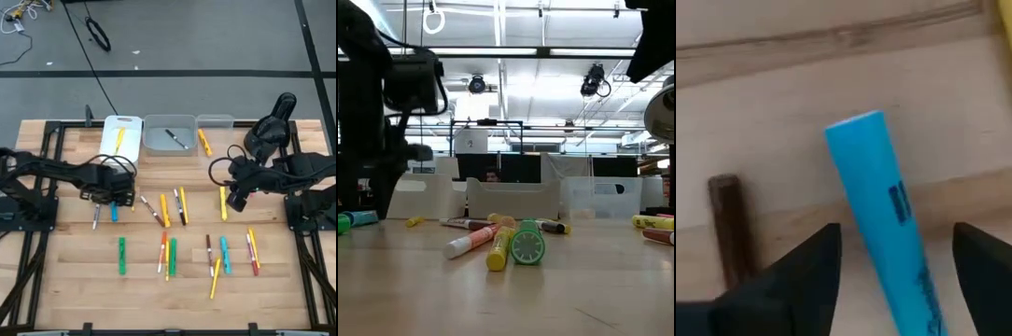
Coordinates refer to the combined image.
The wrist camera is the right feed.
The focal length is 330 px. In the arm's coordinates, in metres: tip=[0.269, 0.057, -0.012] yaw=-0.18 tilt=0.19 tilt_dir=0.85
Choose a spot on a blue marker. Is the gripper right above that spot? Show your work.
Blue marker: pixel (892, 250)
Spot straight below the gripper: (900, 240)
Gap right in the picture ≈ -0.005 m
Gap up in the picture ≈ 0.003 m
Picture right, in the arm's axes = (cos(yaw), sin(yaw)) = (cos(-0.18), sin(-0.18)) = (0.984, -0.179)
Picture up, in the arm's axes = (-sin(yaw), cos(yaw)) = (0.179, 0.984)
Move = gap right * picture right + gap up * picture up = -0.005 * (0.984, -0.179) + 0.003 * (0.179, 0.984) = (-0.004, 0.004) m
Goal = tip + move = (0.269, 0.057) + (-0.004, 0.004) = (0.265, 0.061) m
Distance to move = sqrt((-0.004)^2 + 0.004^2) = 0.006 m
Lined up (within 0.02 m)? 0.006 < 0.02, so yes
